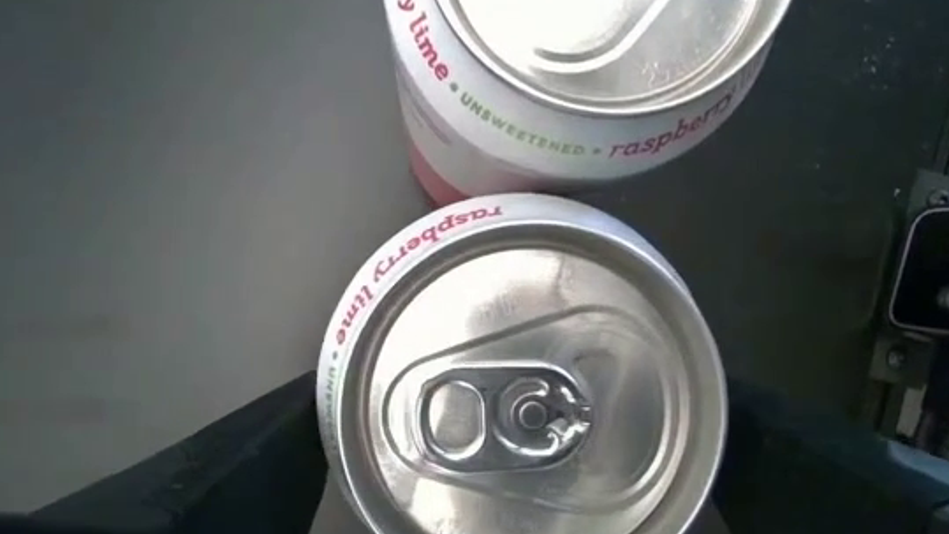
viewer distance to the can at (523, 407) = 8.6 cm
